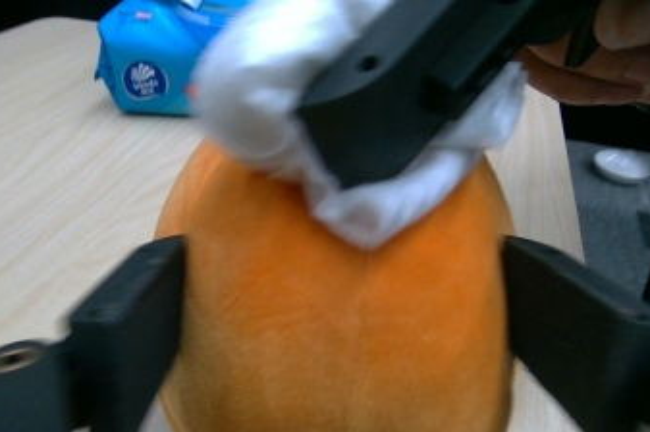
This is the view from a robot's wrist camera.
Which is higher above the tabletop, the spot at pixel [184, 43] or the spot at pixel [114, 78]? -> the spot at pixel [184, 43]
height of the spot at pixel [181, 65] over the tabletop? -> approximately 4.5 centimeters
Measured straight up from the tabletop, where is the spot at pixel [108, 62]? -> approximately 4.4 centimeters
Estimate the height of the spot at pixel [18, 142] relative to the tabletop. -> approximately 0.0 centimeters
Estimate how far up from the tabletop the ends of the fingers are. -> approximately 8.1 centimeters
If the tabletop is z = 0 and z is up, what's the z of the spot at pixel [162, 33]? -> approximately 6.3 centimeters
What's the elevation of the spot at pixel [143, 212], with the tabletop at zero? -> approximately 0.0 centimeters
